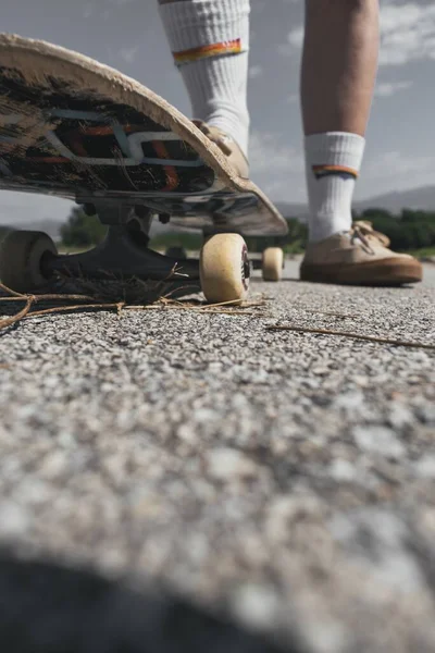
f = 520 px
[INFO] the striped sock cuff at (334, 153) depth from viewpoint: 41 in
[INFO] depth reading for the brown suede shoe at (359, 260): 41 in
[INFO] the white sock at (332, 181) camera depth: 43 in
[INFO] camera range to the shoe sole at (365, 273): 40 in
